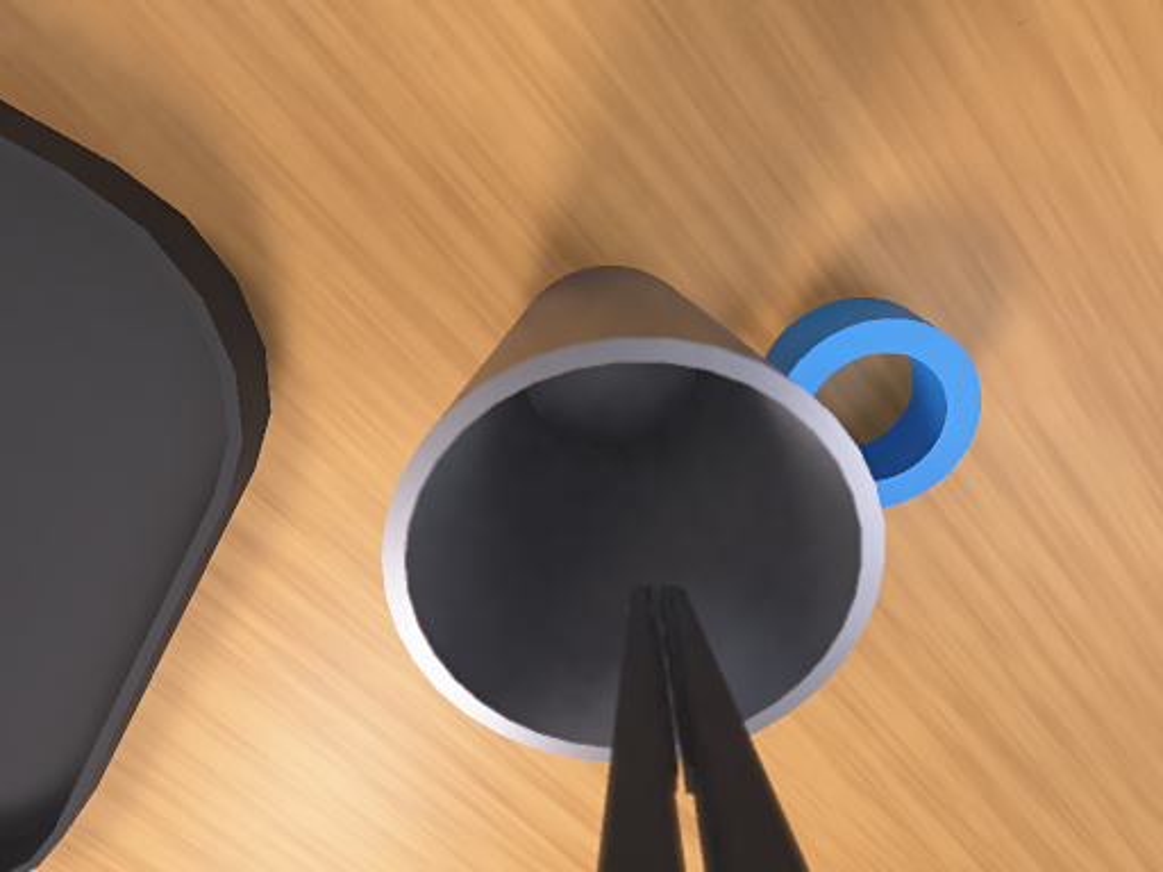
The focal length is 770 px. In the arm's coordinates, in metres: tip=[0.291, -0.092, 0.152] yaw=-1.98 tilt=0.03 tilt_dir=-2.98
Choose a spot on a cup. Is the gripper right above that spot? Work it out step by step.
Cup: pixel (628, 514)
Where the gripper would land: (622, 378)
Gap right in the image ~ -0.001 m
Gap up in the image ~ -0.021 m
Image right, in the arm's axes = (cos(yaw), sin(yaw)) = (cos(-1.98), sin(-1.98)) = (-0.398, -0.917)
Image up, in the arm's axes = (-sin(yaw), cos(yaw)) = (0.917, -0.398)
Move = gap right * image right + gap up * image up = -0.001 * (-0.398, -0.917) + (-0.021) * (0.917, -0.398) = (-0.019, 0.009) m
Goal = tip + move = (0.291, -0.092) + (-0.019, 0.009) = (0.272, -0.083) m
Distance to move = sqrt((-0.019)**2 + 0.009**2) = 0.021 m
Lined up (within 0.02 m)? 0.021 >= 0.02, so no
